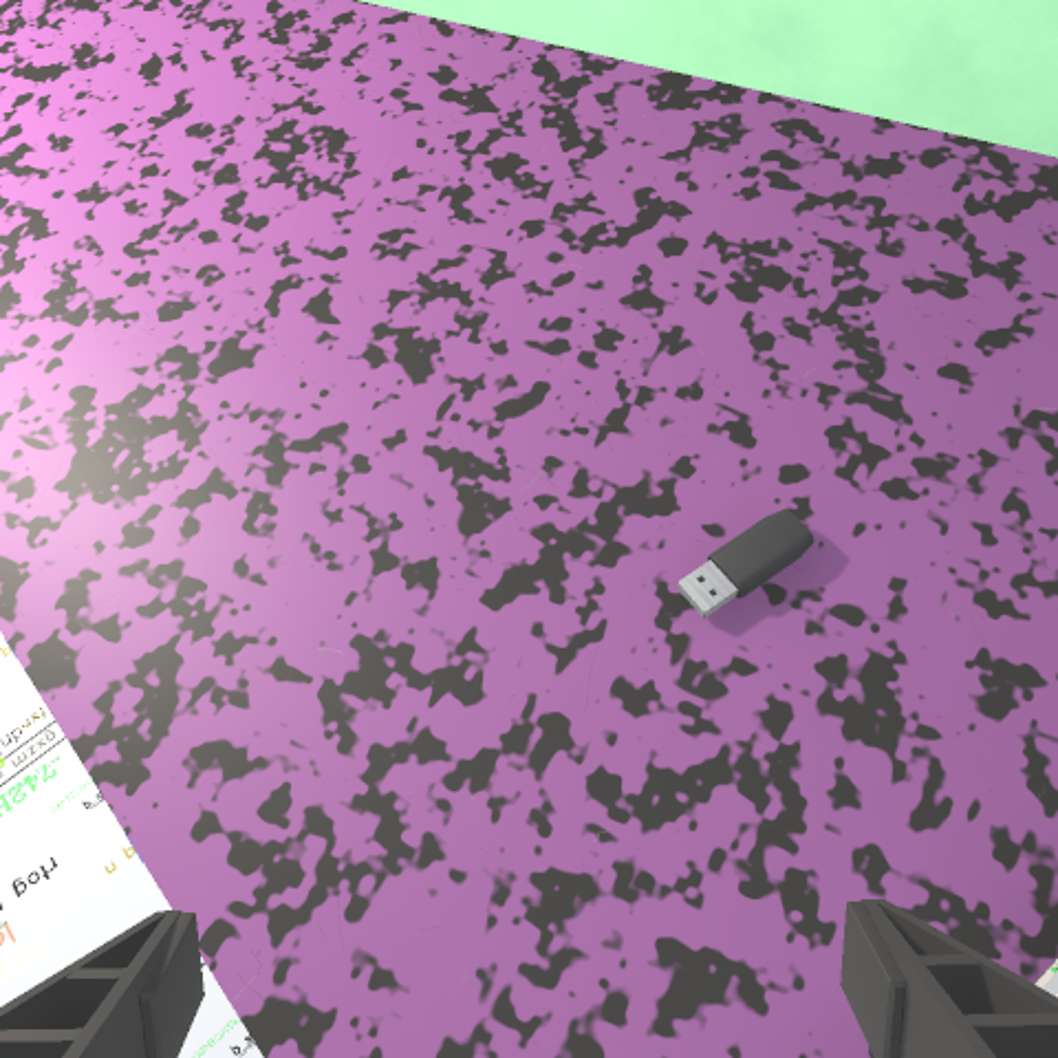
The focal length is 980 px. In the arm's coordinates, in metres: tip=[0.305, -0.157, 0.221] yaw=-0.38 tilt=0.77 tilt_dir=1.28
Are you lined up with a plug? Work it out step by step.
Plug: at (746, 563)
Where the gripper would land if lowered vertically: (573, 1018)
Offset right in the image ~ 0.054 m
Offset up in the image ~ 0.114 m
Image right, in the arm's axes = (cos(yaw), sin(yaw)) = (cos(-0.38), sin(-0.38)) = (0.929, -0.371)
Image up, in the arm's axes = (-sin(yaw), cos(yaw)) = (0.371, 0.929)
Move = offset right * image right + offset up * image up = 0.054 * (0.929, -0.371) + 0.114 * (0.371, 0.929) = (0.092, 0.086) m
Target = tip + move = (0.305, -0.157) + (0.092, 0.086) = (0.397, -0.071) m
Length of the move = sqrt(0.092**2 + 0.086**2) = 0.126 m
Lined up (within 0.02 m)? 0.126 >= 0.02, so no
